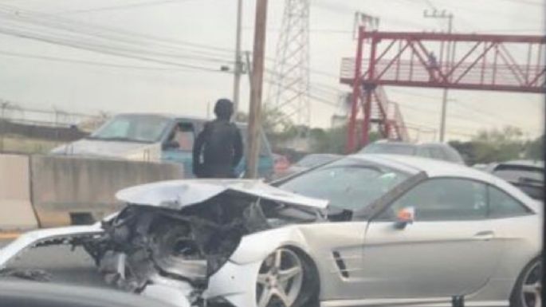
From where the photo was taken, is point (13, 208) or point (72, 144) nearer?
point (13, 208)

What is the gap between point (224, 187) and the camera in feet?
23.9

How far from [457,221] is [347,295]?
3.98 feet

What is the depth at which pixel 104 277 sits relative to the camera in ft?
24.4

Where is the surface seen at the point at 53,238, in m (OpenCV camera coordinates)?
(-1.54, 0.60, 7.35)

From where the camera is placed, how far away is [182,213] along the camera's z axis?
7328 mm

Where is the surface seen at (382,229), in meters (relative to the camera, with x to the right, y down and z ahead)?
(0.80, 0.55, 7.67)

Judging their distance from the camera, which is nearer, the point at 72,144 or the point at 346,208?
the point at 346,208

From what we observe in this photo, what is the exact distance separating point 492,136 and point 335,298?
23.2 meters

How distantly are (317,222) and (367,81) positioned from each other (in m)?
39.0

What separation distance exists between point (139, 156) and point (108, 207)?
140 cm

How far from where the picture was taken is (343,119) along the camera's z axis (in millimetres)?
62094

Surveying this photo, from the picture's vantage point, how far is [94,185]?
1429 centimetres

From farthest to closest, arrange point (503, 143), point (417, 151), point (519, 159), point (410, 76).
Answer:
point (410, 76) > point (503, 143) > point (417, 151) > point (519, 159)

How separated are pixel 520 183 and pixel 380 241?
461 cm

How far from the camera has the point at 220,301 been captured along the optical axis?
6.82m

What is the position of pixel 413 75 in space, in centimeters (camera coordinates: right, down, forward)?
(610, -340, 4566)

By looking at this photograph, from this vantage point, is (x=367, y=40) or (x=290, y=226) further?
(x=367, y=40)

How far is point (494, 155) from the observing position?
82.0ft

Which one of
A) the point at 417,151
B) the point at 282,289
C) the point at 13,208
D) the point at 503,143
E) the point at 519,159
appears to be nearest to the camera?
the point at 282,289

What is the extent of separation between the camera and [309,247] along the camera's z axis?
730 cm

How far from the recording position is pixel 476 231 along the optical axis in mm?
8117

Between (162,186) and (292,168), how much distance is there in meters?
14.2
